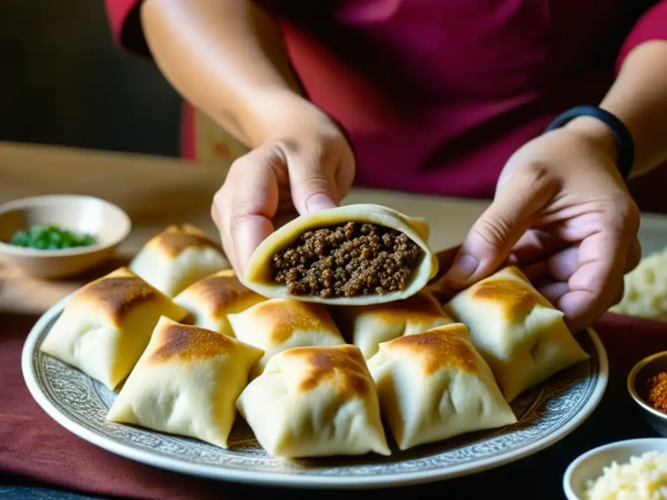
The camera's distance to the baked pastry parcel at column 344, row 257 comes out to 748 mm.
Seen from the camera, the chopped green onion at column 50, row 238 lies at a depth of 915 mm.
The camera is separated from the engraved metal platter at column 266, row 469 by 643 mm.
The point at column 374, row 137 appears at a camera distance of 1022 mm.
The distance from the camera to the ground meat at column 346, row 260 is 750 mm.
